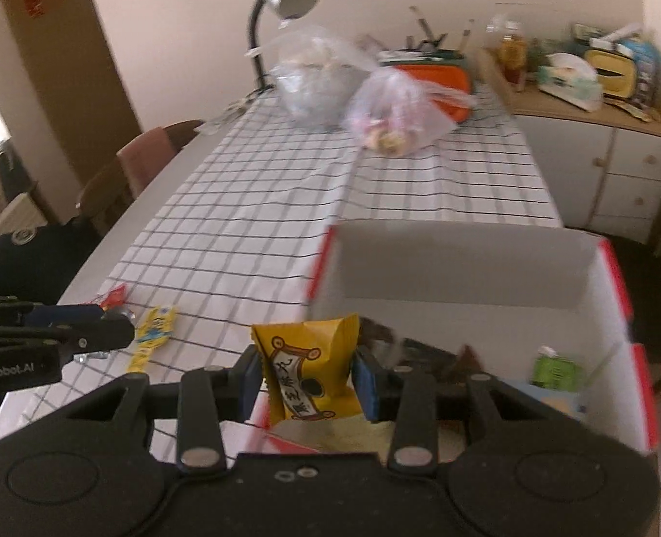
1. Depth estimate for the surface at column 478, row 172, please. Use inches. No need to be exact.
22
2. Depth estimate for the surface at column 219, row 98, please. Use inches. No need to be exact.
44
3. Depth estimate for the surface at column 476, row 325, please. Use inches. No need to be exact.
14
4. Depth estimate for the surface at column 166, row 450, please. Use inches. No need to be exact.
12
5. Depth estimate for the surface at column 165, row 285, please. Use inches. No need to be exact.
19
